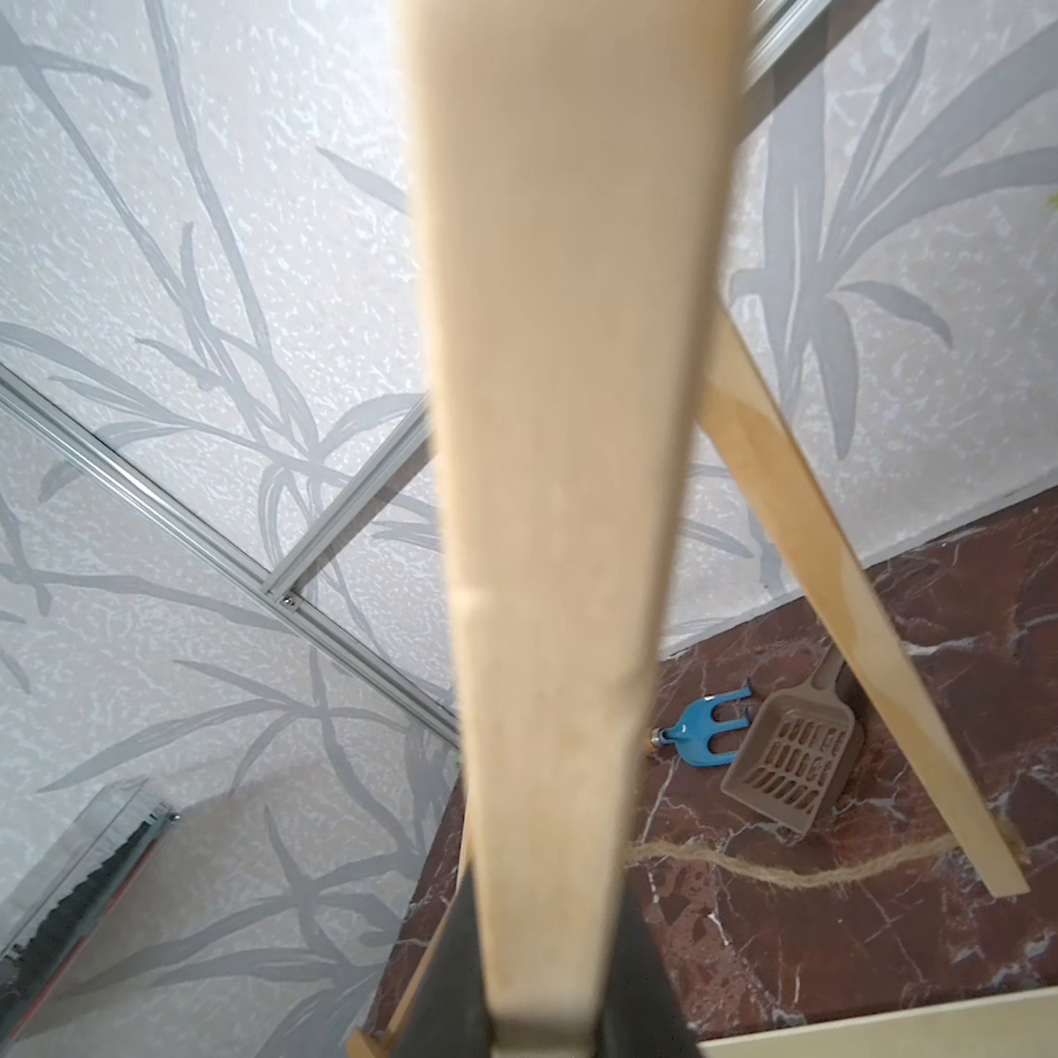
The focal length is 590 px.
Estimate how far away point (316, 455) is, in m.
0.730
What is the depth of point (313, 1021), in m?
0.734
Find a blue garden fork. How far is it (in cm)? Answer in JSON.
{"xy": [696, 729], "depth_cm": 58.2}
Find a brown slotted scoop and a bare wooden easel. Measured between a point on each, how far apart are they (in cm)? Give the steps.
Brown slotted scoop: at (796, 758), depth ~ 48.4 cm
Bare wooden easel: at (572, 115), depth ~ 3.2 cm
Difference across the image ~ 28.3 cm
Depth difference = 48.4 - 3.2 = 45.2 cm
Distance = sqrt(difference across the image**2 + depth difference**2) = sqrt(28.3**2 + 45.2**2) = 53.3 cm
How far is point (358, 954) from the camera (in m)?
0.795
